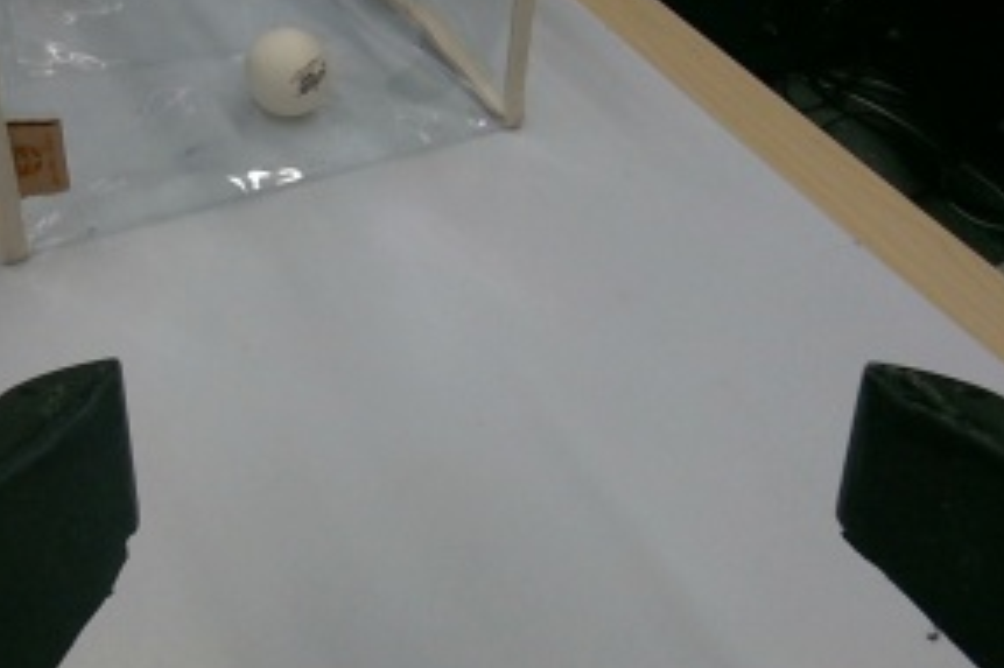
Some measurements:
Test: the white ball width greater than 1.7 centimetres? True or false?
Answer:
true
Can you tell how far the white ball is from the camera?
Answer:
about 36.0 centimetres
